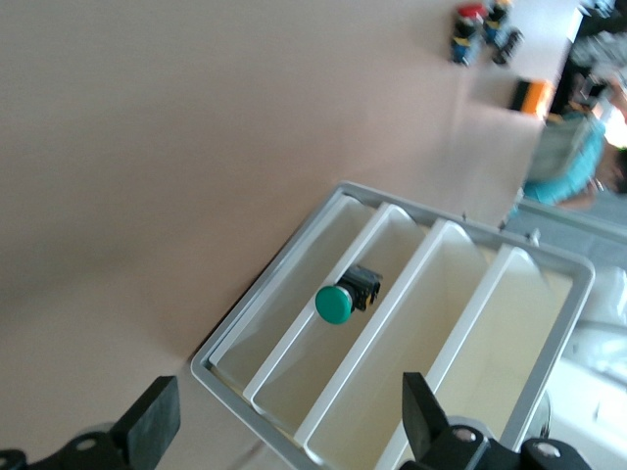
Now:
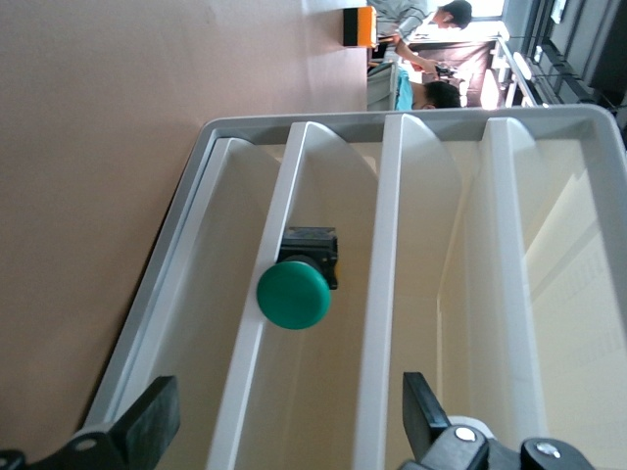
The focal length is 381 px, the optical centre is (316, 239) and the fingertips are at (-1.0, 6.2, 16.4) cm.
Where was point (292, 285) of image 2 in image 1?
[333, 299]
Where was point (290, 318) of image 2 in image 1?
[328, 316]
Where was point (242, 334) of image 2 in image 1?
[301, 314]
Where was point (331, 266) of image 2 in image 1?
[365, 298]
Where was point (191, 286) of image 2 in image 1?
[293, 277]
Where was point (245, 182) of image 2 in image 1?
[351, 224]
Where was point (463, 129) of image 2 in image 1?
[490, 242]
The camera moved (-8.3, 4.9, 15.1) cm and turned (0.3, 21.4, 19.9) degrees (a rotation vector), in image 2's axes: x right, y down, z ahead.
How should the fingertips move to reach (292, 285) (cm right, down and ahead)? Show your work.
Match in image 1: (333, 299)
Lens distortion: small
Without the rotation = (333, 299) rotated by (-0.3, -21.4, -19.9) degrees = (210, 319)
Shift in x = 210 - 292 = -82 px
Pixels from centre = 210 - 316 = -106 px
Depth = (focal length × move right - pixels from centre × move ahead) / shift = (381 × (-8.3) - (-106) × 15.1) / (-82) = (-3162.3 - (-1600.6)) / (-82) = -1561.7 / (-82) = 19.0 cm
Right of the camera = (x - centre x) × depth / focal length = (292 - 316) × 19.0 / 381 = -1.2 cm
Down from the camera = (y - centre y) × depth / focal length = (285 - 239) × 19.0 / 381 = 2.3 cm
From the fingertips = (right, down, depth) - fingertips = (-1.2, 2.3, 19.0) - (-1.0, 6.2, 16.4) = (-0.2, -3.9, 2.6) cm
Is that point where the fingertips would close? no
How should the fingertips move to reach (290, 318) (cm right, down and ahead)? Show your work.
Match in image 1: (328, 316)
Lens distortion: small
Without the rotation = (328, 316) rotated by (-0.3, -21.4, -19.9) degrees = (212, 338)
Shift in x = 212 - 290 = -78 px
Pixels from centre = 212 - 316 = -104 px
Depth = (focal length × move right - pixels from centre × move ahead) / shift = (381 × (-8.3) - (-104) × 15.1) / (-78) = (-3162.3 - (-1570.4)) / (-78) = -1591.9 / (-78) = 20.4 cm
Right of the camera = (x - centre x) × depth / focal length = (290 - 316) × 20.4 / 381 = -1.4 cm
Down from the camera = (y - centre y) × depth / focal length = (318 - 239) × 20.4 / 381 = 4.2 cm
From the fingertips = (right, down, depth) - fingertips = (-1.4, 4.2, 20.4) - (-1.0, 6.2, 16.4) = (-0.4, -2.0, 4.0) cm
Is that point where the fingertips would close? no
